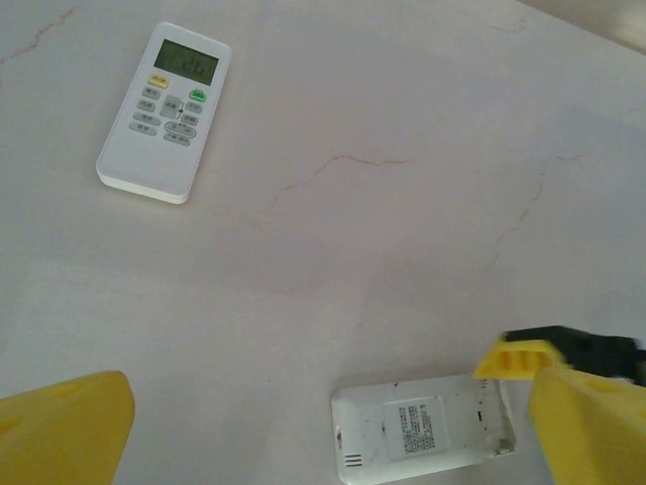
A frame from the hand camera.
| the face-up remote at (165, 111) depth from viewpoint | 9.8 inches |
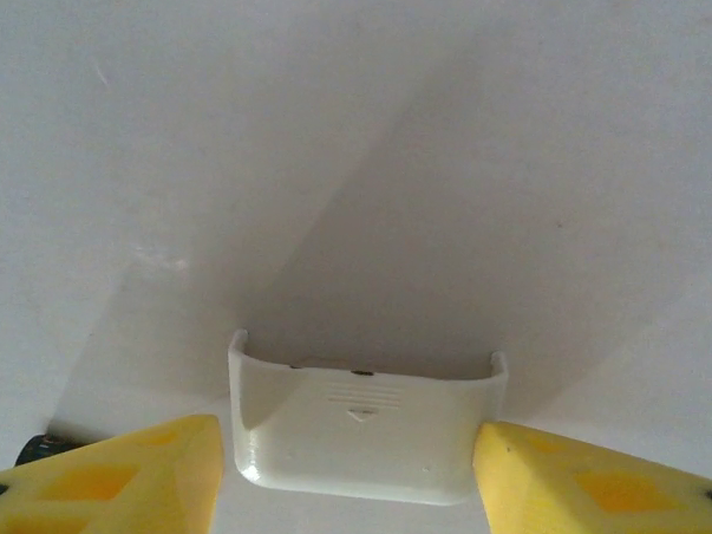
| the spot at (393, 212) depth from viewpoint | 3.3 inches |
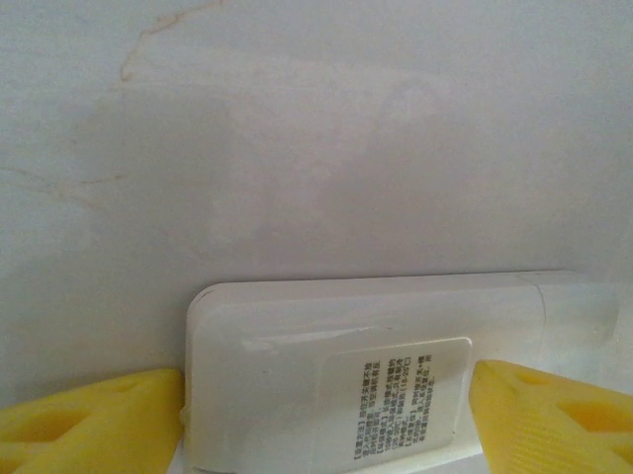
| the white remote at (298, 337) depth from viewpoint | 3.1 inches |
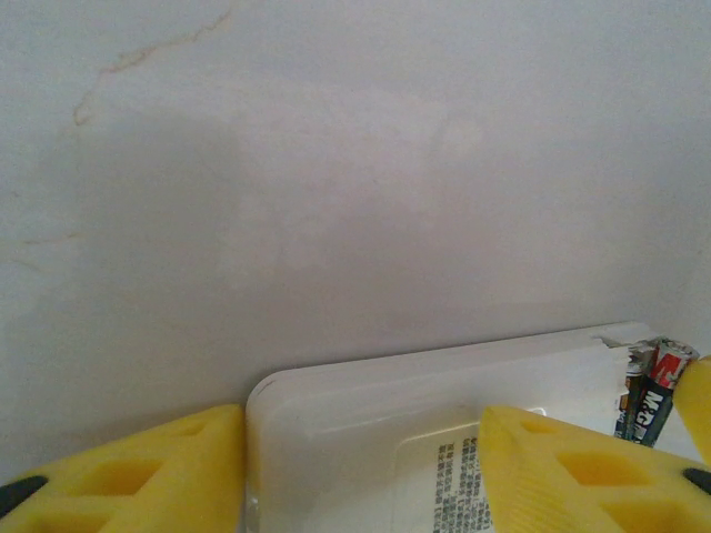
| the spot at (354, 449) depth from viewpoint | 3.4 inches |
